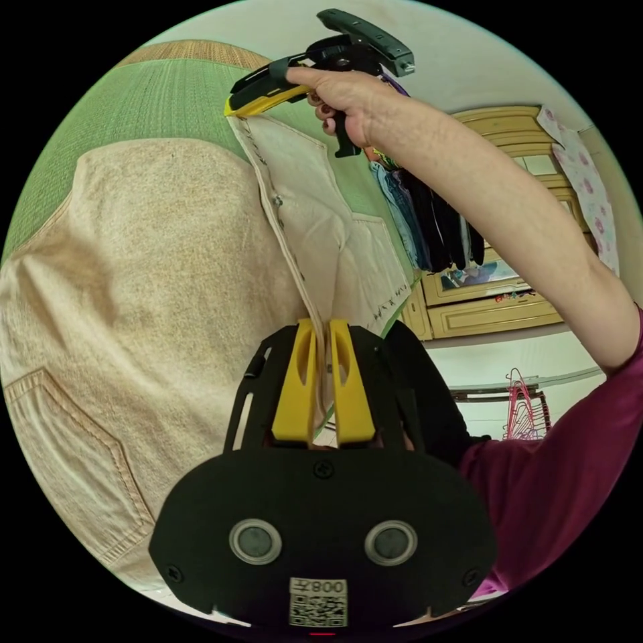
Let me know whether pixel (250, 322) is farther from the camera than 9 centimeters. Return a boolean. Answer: True
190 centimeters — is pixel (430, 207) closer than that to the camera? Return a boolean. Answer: True
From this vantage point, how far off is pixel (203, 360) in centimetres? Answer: 17.3 centimeters
